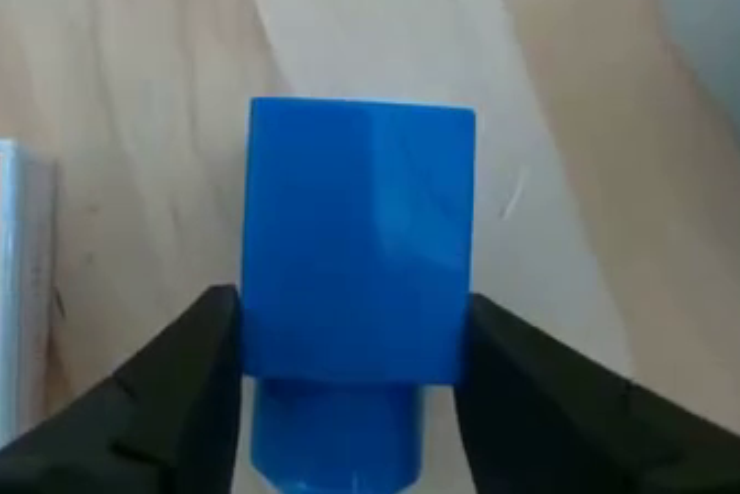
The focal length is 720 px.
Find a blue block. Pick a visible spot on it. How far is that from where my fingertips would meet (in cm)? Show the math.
Where the fingertips would meet: pixel (350, 319), depth ≈ 10.9 cm
Blue block: pixel (360, 170), depth ≈ 9.9 cm
Forward = object depth - fingertip depth = 9.9 - 10.9 = -1.0 cm
Right of the fingertips ≈ 0.0 cm
Down from the fingertips ≈ -2.2 cm
Distance = sqrt(forward^2 + right^2 + down^2) = sqrt((-1.0)^2 + 0.0^2 + (-2.2)^2) = 2.4 cm
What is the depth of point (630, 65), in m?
0.132
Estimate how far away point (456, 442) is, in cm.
12.7
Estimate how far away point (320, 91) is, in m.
0.132
